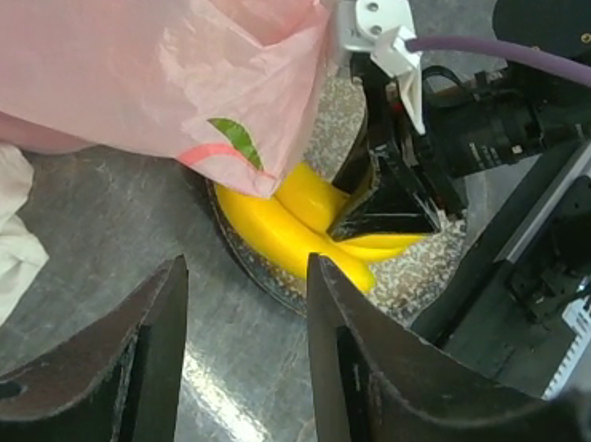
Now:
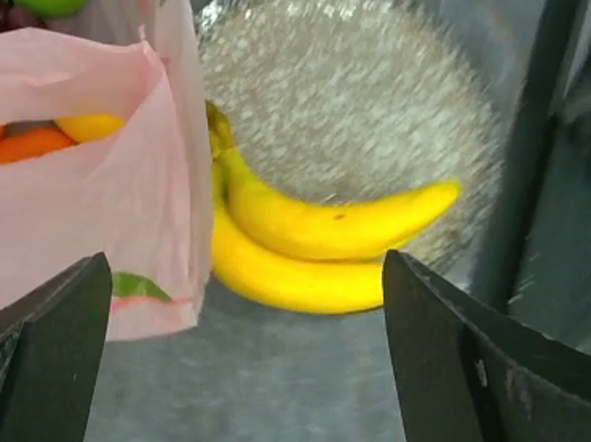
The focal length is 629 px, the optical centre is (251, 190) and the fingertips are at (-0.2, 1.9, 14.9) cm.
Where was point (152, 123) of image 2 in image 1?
[298, 51]
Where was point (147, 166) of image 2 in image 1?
[286, 76]
